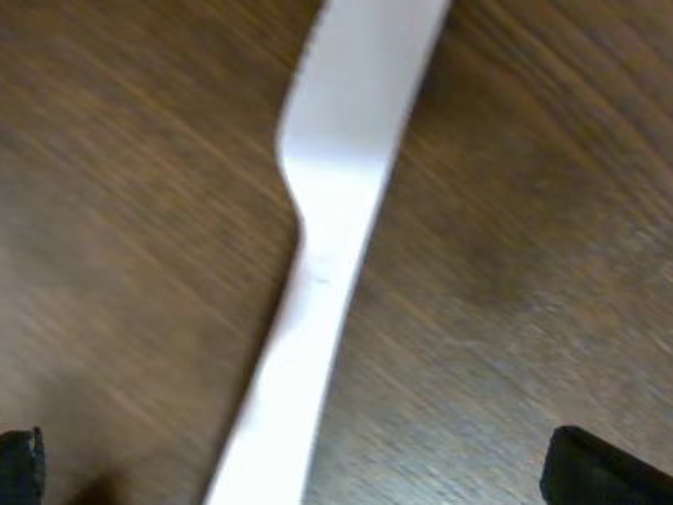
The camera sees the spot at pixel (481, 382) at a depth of 4.7 inches.
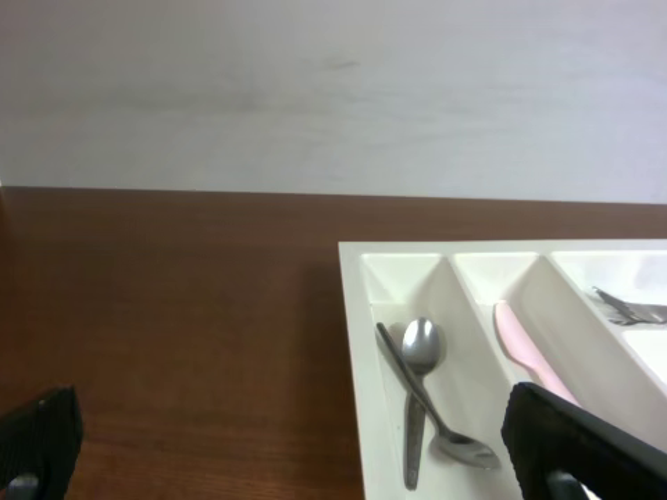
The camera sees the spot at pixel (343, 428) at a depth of 11.5 inches.
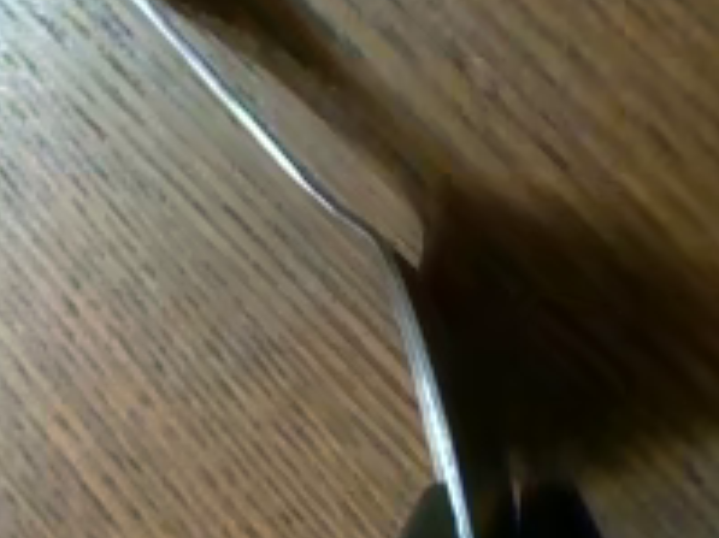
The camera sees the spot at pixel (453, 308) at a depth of 4.1 inches.
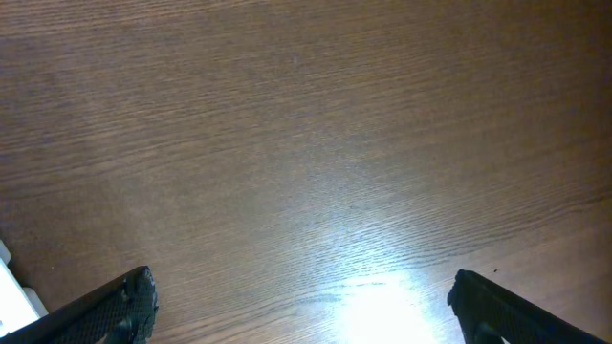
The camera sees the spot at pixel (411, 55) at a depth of 10.9 inches.
